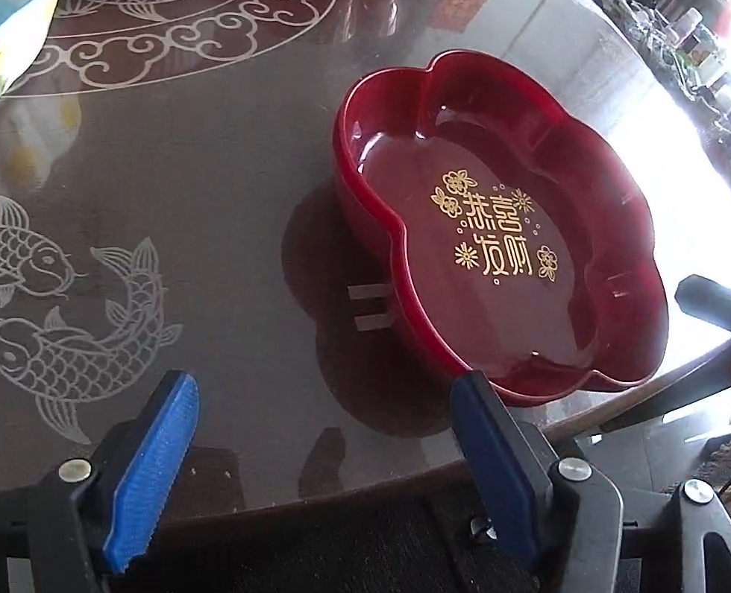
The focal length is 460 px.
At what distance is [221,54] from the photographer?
21.1 cm

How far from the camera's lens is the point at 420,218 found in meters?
0.194

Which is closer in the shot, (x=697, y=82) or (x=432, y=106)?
(x=432, y=106)

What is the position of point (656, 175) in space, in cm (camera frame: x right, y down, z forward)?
(26.7, -10.2, 34.7)

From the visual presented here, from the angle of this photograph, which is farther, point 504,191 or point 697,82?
point 697,82

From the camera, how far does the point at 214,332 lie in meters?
0.157

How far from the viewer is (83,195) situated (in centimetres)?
15.5

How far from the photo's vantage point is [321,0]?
0.264 m

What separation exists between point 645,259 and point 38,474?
0.894ft

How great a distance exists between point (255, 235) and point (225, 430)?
77 mm

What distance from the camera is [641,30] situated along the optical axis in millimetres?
717

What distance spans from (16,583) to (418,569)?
0.153m

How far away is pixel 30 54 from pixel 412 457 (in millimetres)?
243

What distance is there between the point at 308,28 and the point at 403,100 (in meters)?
0.106

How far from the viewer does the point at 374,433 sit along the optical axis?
16.6cm

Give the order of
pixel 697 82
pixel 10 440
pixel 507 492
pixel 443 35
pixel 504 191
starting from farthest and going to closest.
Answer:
1. pixel 697 82
2. pixel 443 35
3. pixel 504 191
4. pixel 10 440
5. pixel 507 492

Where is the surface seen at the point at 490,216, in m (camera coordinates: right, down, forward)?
(0.060, -0.037, 0.212)

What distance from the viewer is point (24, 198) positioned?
0.144 metres

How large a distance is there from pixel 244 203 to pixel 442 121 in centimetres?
11.0

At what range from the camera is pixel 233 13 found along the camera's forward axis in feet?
0.750

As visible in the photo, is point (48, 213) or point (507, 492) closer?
point (507, 492)

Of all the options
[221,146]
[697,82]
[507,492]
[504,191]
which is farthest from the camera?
[697,82]

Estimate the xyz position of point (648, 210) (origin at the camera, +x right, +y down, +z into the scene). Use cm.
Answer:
(14.9, -4.1, 20.4)
